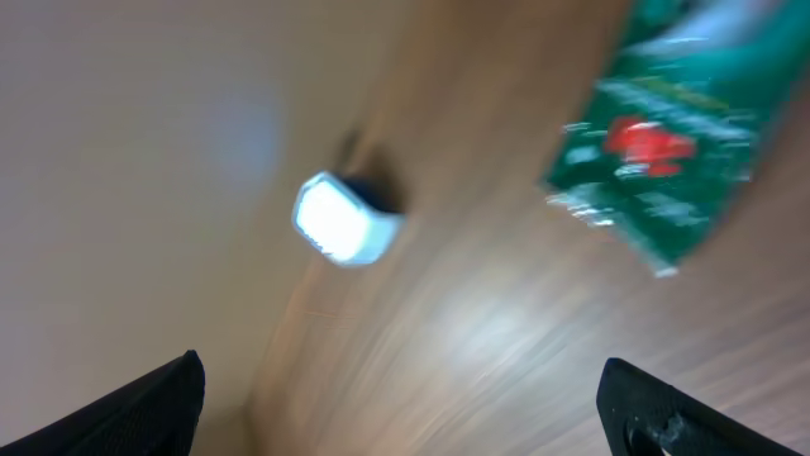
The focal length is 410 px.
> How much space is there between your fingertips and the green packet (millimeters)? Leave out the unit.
309
